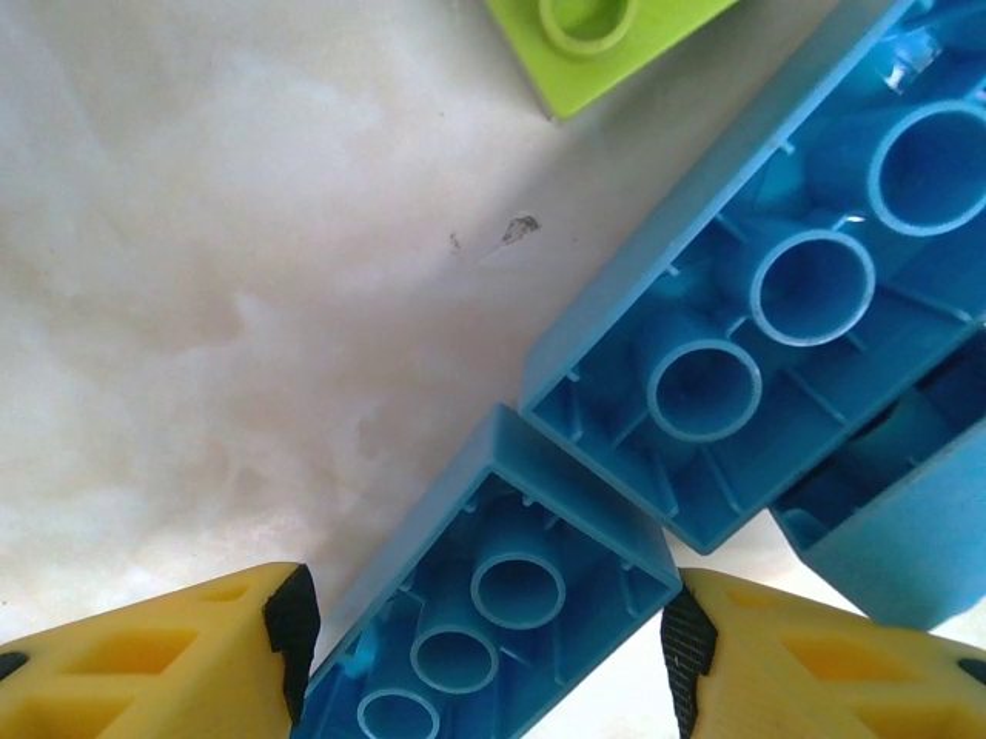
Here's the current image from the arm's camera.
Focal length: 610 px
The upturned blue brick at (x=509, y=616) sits 9 millimeters from the gripper's fingertips.
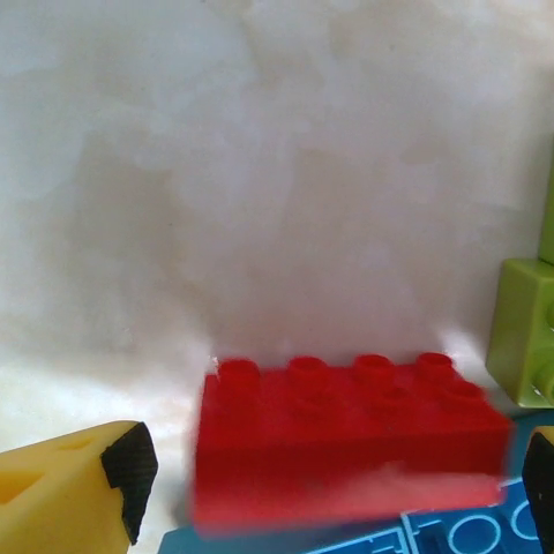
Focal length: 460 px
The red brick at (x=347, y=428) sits 7 millimeters from the gripper's fingertips.
